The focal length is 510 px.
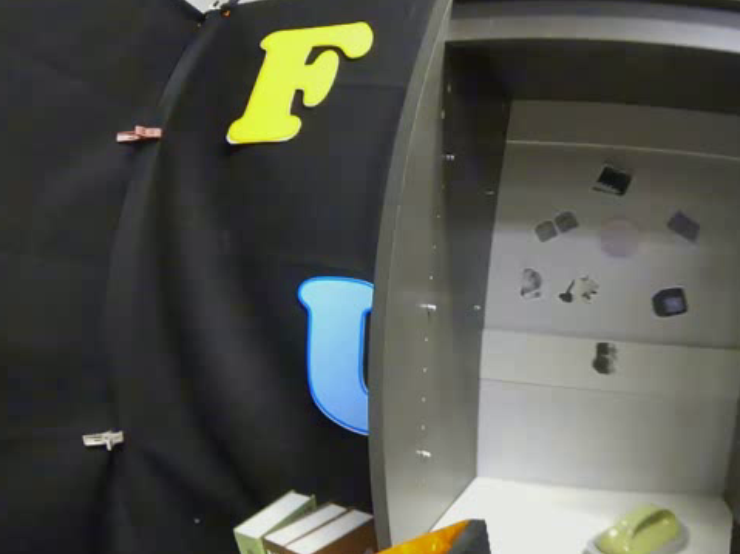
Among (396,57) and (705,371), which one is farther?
(396,57)

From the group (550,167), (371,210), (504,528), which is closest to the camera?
(504,528)

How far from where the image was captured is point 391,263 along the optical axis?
0.41m

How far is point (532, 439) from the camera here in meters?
0.63

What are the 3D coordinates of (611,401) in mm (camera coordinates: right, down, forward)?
(303, 189, 582)

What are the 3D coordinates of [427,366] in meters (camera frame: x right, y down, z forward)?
(0.054, 0.100, 0.491)

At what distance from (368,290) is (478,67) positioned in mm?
472

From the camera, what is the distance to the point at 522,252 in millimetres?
657

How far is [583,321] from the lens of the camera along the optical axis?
2.004 ft

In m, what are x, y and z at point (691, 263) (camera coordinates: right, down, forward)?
(0.403, -0.026, 0.550)

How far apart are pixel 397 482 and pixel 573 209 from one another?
0.45 metres

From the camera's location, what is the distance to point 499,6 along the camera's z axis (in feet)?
1.34

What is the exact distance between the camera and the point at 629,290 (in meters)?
0.59

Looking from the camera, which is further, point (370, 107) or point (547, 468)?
point (370, 107)

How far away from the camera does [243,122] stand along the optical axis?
3.256ft

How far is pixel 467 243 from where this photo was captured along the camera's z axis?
1.915ft

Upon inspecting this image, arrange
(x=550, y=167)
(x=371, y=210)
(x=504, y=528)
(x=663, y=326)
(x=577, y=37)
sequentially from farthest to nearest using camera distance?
1. (x=371, y=210)
2. (x=550, y=167)
3. (x=663, y=326)
4. (x=504, y=528)
5. (x=577, y=37)

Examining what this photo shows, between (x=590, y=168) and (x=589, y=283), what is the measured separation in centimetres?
18.2

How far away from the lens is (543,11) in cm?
39.1

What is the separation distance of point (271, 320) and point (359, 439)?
29.0cm

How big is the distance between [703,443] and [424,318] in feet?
1.39

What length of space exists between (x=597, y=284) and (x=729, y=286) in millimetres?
179
